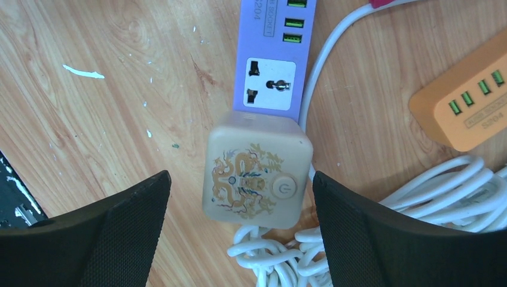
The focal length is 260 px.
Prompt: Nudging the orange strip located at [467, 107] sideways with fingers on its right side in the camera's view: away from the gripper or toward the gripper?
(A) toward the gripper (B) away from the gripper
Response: (A) toward the gripper

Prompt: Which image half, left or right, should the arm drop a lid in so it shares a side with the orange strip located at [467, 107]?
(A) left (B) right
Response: (B) right

